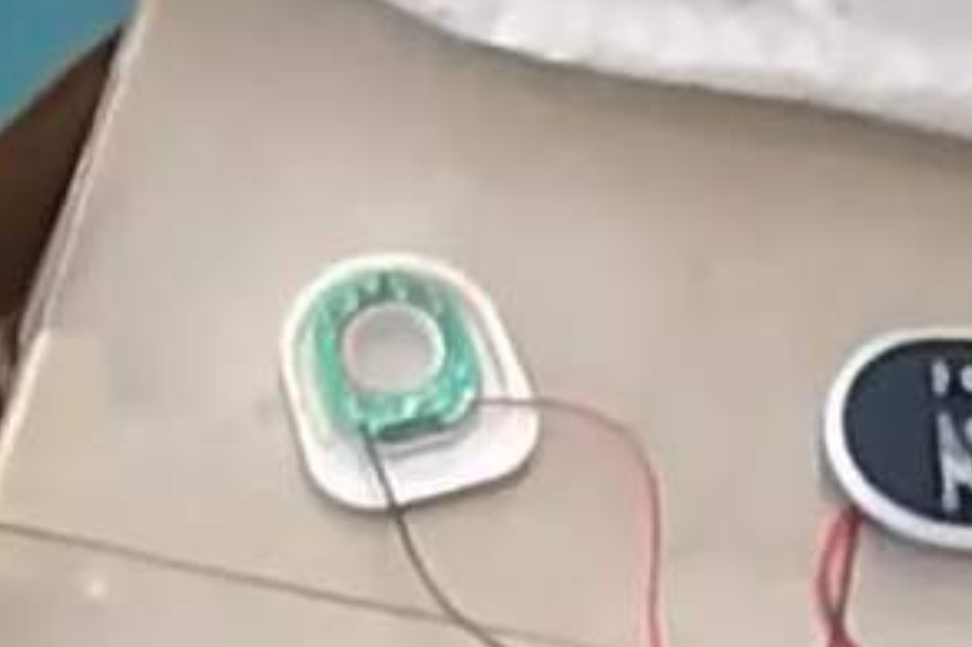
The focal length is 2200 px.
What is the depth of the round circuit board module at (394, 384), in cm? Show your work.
Edge pixels: (404, 252), (403, 511)
Real span: about 5.5 cm
Span in the image = sqrt((404 - 403)^2 + (511 - 252)^2) = 259 px
Distance = focal length * real span / span in the image = 2200 * 5.5 / 259 = 46.7 cm
